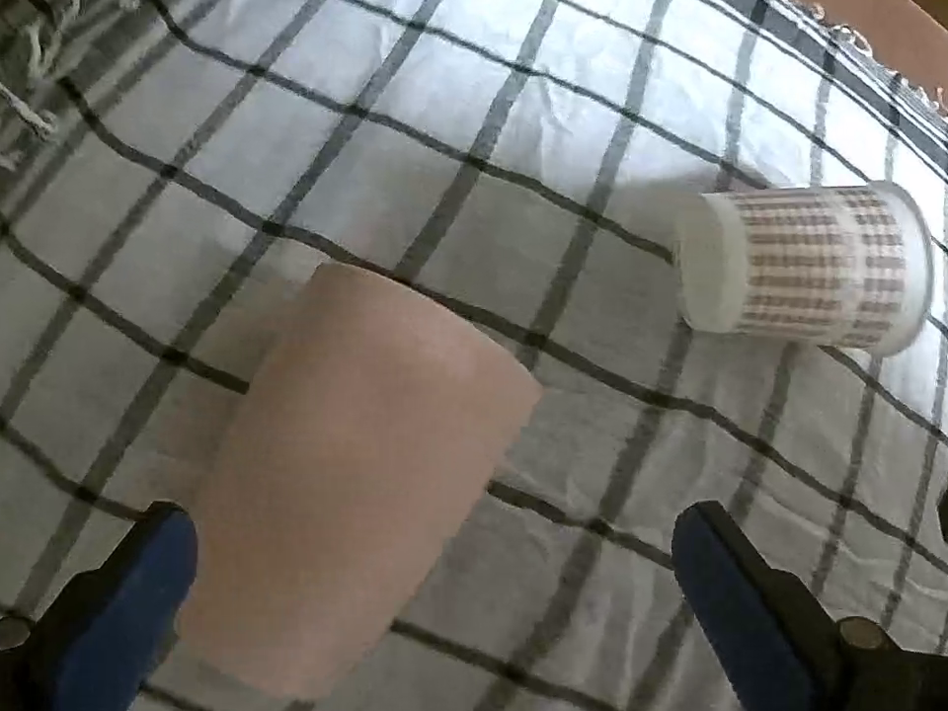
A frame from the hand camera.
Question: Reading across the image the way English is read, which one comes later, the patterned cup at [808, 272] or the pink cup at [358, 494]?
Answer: the patterned cup

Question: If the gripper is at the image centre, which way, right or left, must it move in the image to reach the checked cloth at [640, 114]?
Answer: right

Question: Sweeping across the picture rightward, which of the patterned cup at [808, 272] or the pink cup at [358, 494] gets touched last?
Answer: the patterned cup

